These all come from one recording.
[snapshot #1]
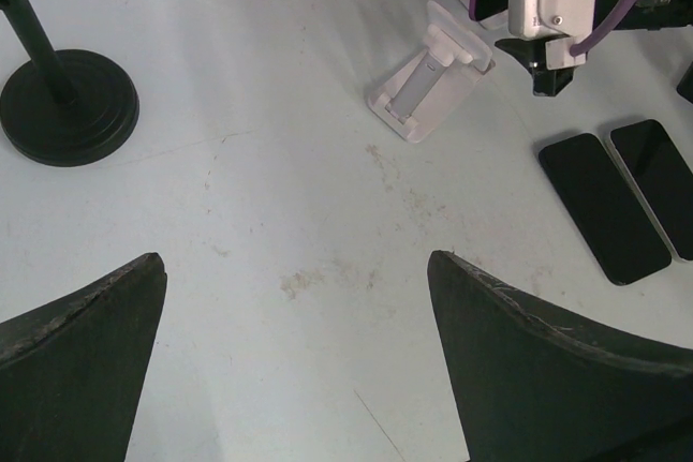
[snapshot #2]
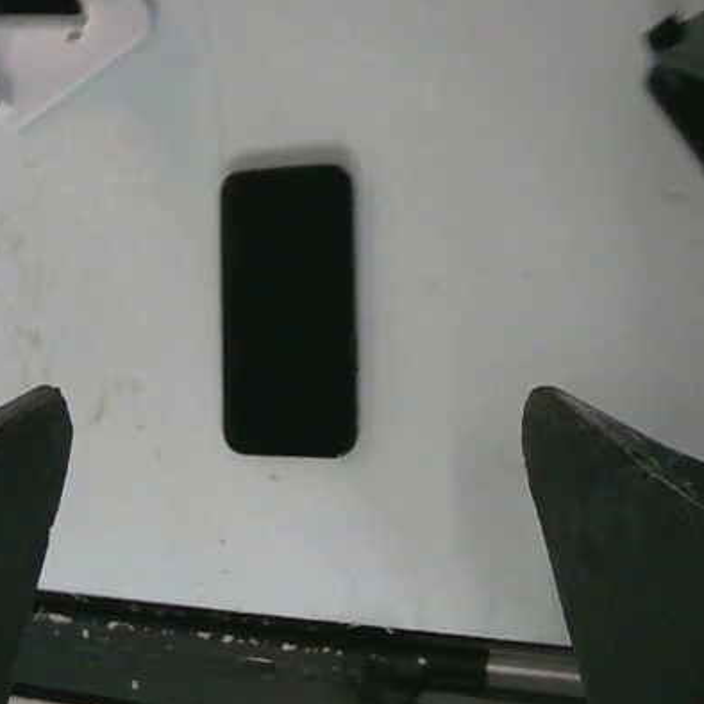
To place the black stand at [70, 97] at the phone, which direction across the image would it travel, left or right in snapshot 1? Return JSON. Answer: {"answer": "right"}
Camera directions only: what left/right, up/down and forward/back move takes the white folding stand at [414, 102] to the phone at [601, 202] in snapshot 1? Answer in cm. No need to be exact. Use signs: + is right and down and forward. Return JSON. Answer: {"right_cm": 19, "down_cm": 9, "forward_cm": 3}
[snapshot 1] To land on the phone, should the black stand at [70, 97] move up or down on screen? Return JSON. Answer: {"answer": "down"}
